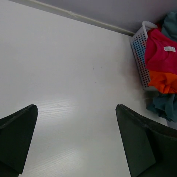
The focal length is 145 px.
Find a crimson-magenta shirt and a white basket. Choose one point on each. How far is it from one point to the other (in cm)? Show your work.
Crimson-magenta shirt: at (169, 58), depth ~ 54.6 cm
White basket: at (139, 55), depth ~ 68.2 cm
Difference across the image ~ 7.8 cm
Depth difference = 68.2 - 54.6 = 13.6 cm
Straight-line distance = sqrt(difference across the image**2 + depth difference**2) = sqrt(7.8**2 + 13.6**2) = 15.7 cm
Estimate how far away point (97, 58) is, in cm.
55.3
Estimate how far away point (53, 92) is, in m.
0.407
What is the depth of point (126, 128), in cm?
11.6
